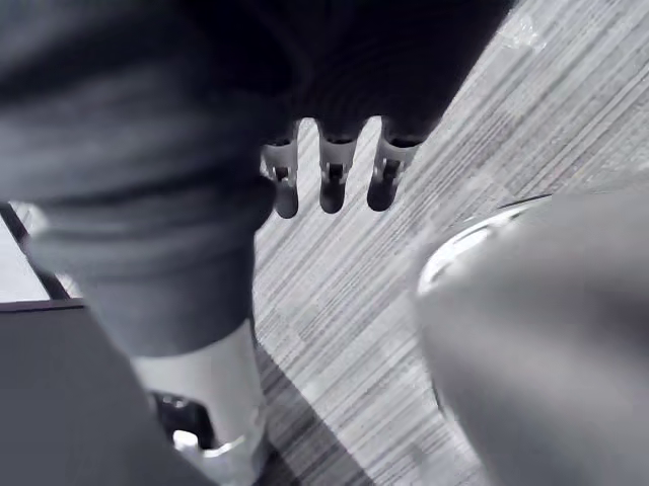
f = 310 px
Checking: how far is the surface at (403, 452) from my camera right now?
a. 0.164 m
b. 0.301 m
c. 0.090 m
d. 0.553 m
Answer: d. 0.553 m
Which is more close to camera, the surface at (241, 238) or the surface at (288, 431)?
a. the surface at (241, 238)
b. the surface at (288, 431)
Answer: a. the surface at (241, 238)
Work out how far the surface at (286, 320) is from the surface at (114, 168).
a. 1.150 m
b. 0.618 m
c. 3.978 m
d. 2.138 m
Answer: b. 0.618 m
